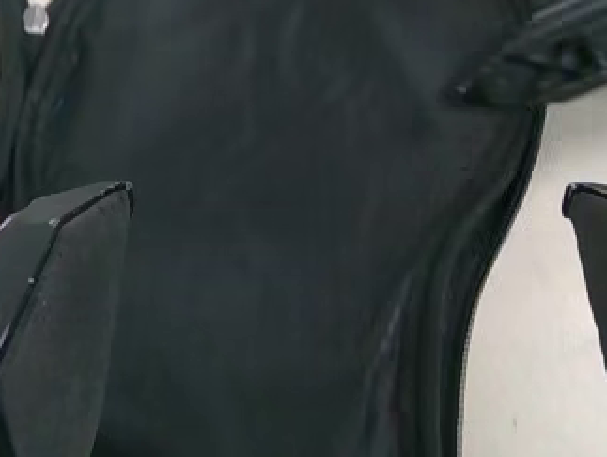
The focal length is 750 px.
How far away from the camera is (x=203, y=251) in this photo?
250 millimetres

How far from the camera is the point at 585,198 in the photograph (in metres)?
0.10

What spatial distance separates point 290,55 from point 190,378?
0.13 m

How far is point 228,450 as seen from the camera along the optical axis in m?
0.23

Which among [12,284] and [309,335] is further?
[309,335]

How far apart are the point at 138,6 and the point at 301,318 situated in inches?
5.58

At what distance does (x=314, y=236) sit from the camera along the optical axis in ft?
0.83

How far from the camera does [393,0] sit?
0.966 feet

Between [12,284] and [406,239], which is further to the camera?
[406,239]

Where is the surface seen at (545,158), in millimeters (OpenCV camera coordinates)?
(93, -27, 284)

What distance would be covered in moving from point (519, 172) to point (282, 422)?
0.383 ft

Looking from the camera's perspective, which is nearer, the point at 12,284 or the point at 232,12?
the point at 12,284

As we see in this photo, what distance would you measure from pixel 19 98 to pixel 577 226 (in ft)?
0.69

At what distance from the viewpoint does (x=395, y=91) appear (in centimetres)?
27.6

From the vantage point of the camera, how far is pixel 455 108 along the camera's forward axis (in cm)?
27.1

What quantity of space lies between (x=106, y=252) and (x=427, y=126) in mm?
194

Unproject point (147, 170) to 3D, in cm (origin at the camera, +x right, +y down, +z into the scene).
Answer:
(-5.5, -2.1, 26.0)

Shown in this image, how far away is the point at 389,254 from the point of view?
25.2 cm

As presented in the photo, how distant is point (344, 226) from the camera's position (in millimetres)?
255

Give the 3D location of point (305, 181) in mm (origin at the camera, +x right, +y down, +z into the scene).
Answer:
(1, -17, 261)

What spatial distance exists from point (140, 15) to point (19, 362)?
0.24 metres
